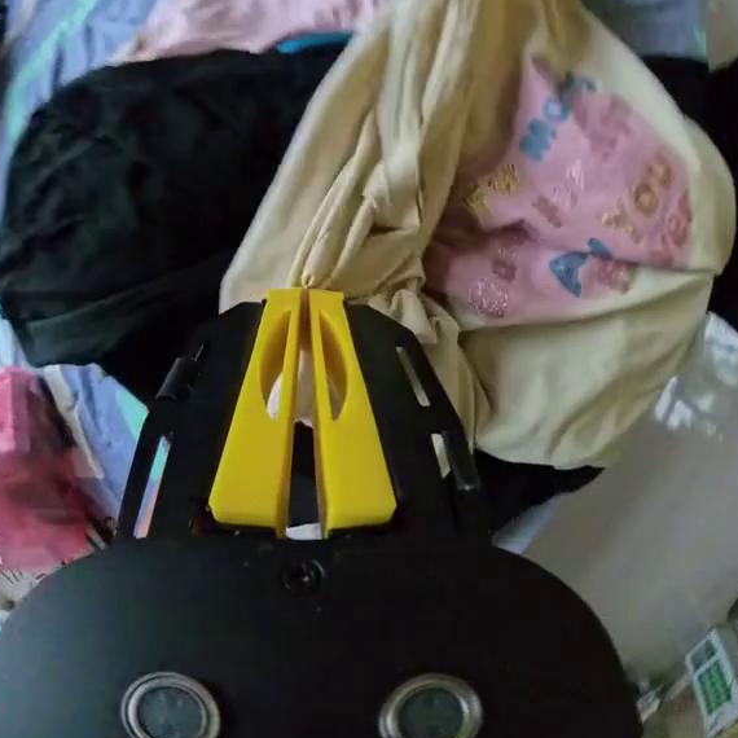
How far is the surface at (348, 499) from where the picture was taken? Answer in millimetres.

70 mm from the camera.

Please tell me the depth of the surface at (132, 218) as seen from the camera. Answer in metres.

The camera is 0.172 m from the surface at (132, 218).

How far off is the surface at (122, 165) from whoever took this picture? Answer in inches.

About 6.4 in.

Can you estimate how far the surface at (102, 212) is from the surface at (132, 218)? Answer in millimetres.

approx 24 mm

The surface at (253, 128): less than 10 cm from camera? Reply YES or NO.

NO

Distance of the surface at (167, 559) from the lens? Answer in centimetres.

Roughly 5.0 cm.

